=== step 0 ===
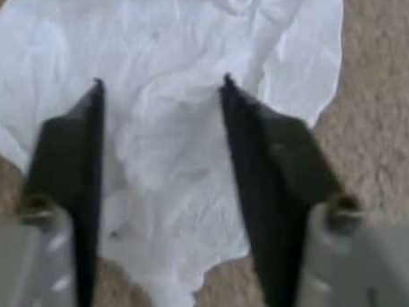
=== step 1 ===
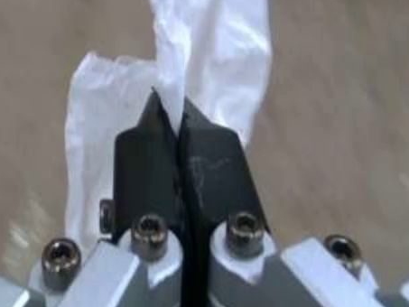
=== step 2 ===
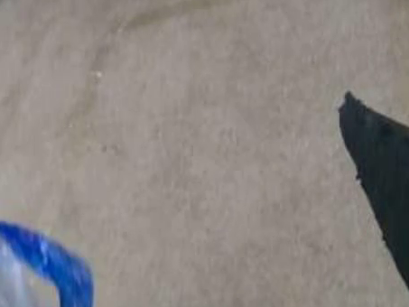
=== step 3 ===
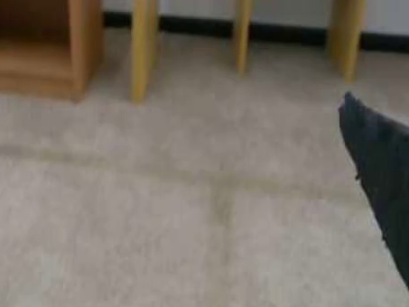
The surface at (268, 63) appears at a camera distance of 151.0 centimeters.
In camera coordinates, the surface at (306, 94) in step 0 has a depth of 15.6 centimeters.
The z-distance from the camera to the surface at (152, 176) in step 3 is 99.9 centimeters.
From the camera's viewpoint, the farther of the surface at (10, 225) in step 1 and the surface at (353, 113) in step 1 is the surface at (353, 113) in step 1.
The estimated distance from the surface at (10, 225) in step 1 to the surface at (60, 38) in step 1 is 27.5 centimeters.
